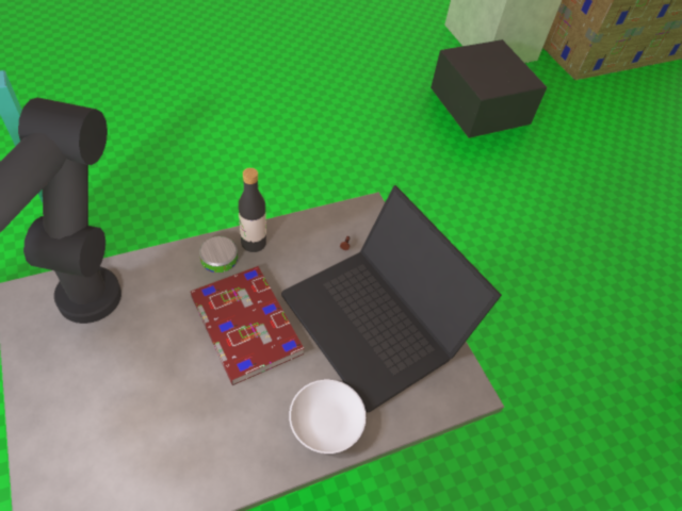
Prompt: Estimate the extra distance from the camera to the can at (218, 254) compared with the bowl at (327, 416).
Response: 0.17 m

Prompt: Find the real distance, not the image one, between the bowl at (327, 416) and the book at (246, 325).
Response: 0.25 m

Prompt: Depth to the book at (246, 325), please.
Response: 1.22 m

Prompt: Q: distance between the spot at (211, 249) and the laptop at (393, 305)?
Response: 0.43 m

